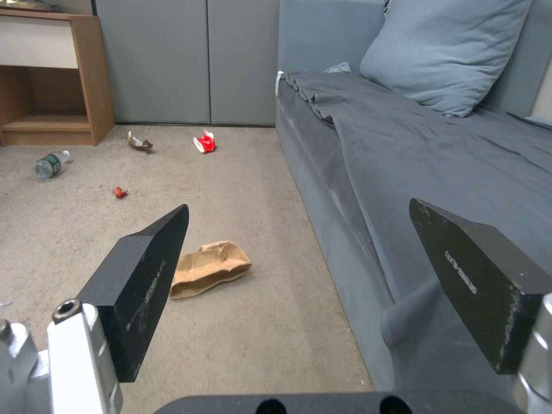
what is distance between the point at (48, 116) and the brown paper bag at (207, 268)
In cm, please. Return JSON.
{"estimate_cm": 124.3}
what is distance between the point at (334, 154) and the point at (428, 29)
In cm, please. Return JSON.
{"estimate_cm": 69.7}
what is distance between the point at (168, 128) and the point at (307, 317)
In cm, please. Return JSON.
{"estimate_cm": 121.8}
